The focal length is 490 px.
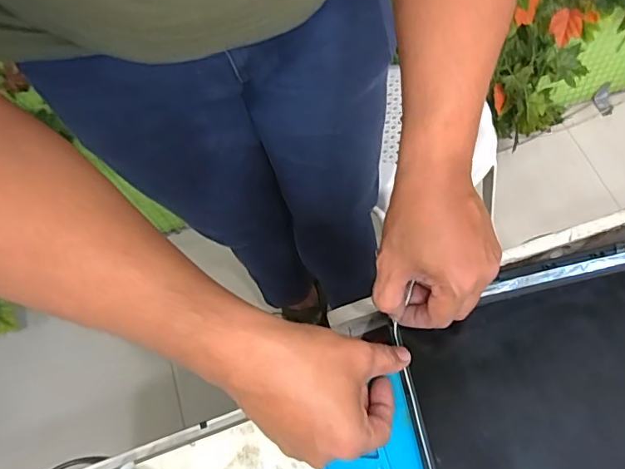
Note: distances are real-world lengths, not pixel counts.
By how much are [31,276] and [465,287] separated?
0.26m

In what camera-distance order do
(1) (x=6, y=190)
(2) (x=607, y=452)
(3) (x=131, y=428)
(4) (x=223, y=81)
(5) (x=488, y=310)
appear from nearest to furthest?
1. (1) (x=6, y=190)
2. (2) (x=607, y=452)
3. (5) (x=488, y=310)
4. (4) (x=223, y=81)
5. (3) (x=131, y=428)

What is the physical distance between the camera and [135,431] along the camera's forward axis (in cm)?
124.5

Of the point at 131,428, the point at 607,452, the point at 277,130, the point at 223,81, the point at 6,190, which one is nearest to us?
the point at 6,190

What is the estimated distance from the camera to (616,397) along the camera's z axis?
0.35 meters

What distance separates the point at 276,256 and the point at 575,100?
1.11 metres

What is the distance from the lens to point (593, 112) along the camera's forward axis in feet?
4.61

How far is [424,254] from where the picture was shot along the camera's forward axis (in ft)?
1.14

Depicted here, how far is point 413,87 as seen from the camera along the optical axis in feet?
1.18

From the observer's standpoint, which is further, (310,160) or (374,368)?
(310,160)

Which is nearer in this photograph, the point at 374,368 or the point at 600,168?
the point at 374,368

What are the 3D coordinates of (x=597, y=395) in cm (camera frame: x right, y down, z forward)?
(23.0, 13.0, 35.6)

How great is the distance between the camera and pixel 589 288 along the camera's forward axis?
39.7cm

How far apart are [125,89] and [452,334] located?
0.37 m

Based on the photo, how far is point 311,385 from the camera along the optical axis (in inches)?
12.29

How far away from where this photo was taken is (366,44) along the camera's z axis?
1.796 ft

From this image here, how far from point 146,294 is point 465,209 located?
21.6 centimetres

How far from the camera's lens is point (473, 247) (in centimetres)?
34.3

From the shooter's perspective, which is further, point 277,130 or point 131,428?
point 131,428

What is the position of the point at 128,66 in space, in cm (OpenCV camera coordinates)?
(-15.4, -14.6, 48.2)

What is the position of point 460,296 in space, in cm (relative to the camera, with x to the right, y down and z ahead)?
(10.8, 4.5, 33.8)

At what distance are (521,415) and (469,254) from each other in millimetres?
142

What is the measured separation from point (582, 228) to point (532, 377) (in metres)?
0.17
